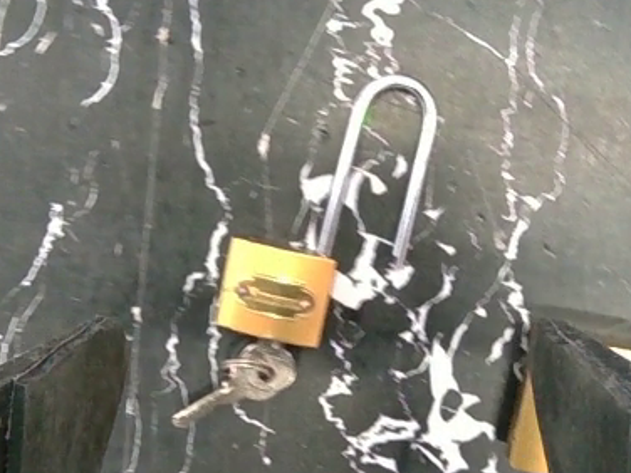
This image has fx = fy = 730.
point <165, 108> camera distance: 8.4 in
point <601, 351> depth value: 4.6 in
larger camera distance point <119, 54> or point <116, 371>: Point <119, 54>
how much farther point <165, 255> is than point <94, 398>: 3.2 in
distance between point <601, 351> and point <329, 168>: 4.3 in
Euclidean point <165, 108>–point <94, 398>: 4.0 in
